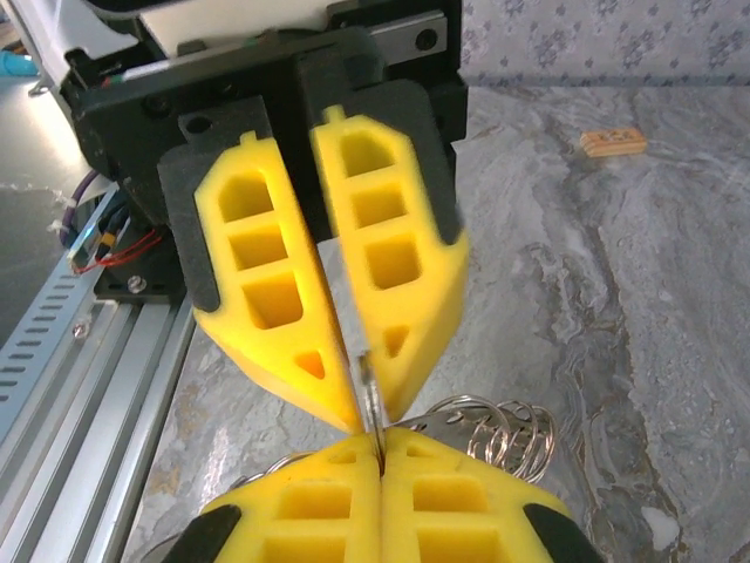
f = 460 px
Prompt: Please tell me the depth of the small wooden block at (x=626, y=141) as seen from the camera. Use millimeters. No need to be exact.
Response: 481

